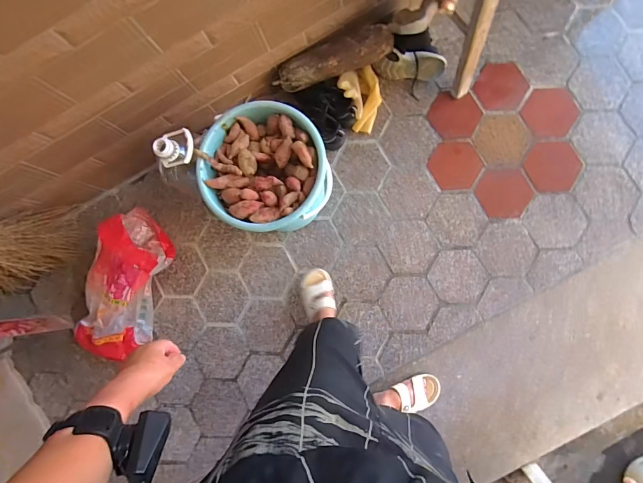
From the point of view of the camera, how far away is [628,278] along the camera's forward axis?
108.6 centimetres

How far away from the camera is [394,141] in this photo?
3.991ft

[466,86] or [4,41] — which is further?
[466,86]

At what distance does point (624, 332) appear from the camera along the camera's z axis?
1.057 m

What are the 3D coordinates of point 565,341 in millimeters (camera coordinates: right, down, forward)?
(750, 307, 1079)

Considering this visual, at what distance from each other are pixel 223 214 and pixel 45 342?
35.58 inches

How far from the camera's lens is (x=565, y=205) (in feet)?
3.698

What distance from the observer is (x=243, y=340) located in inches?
47.08

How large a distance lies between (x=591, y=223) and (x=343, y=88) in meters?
0.893

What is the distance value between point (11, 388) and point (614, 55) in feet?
7.849

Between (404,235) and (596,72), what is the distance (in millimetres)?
828

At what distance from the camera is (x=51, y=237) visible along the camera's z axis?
1246 millimetres

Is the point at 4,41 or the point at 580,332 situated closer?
the point at 4,41

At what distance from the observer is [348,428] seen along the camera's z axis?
0.482 meters

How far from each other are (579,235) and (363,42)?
0.899m

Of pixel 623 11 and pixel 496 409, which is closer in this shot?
pixel 496 409

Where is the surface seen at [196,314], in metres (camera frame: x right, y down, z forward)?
(-0.423, 0.250, 1.242)

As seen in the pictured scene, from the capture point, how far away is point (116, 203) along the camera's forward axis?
132.9 cm

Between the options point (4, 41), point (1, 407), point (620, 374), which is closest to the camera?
point (4, 41)

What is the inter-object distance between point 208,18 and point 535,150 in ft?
3.386

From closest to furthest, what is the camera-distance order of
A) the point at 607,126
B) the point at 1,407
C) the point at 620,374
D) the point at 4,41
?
the point at 4,41 → the point at 620,374 → the point at 607,126 → the point at 1,407

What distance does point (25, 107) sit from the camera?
859 millimetres

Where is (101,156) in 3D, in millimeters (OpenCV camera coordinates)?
(-684, -263, 1153)
